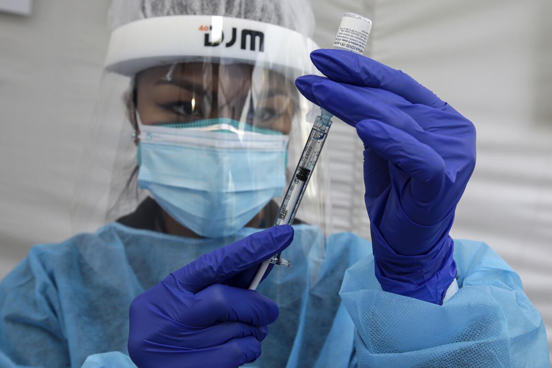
What is the longest dimension of the white headband at (206, 43)?
Looks like 18.0 cm.
Now find how far the face shield at (199, 126) is from the surgical mask at (212, 173).
roughly 4.3 cm
Looking at the face shield at (199, 126), how wide is it?
roughly 22.2 cm
Could you estimate how far the surgical mask at (212, 173) is from the camera?
The camera is 64.6 cm from the surgical mask at (212, 173).
Depth reading at the white headband at (206, 43)?
Somewhere near 63.5 cm.
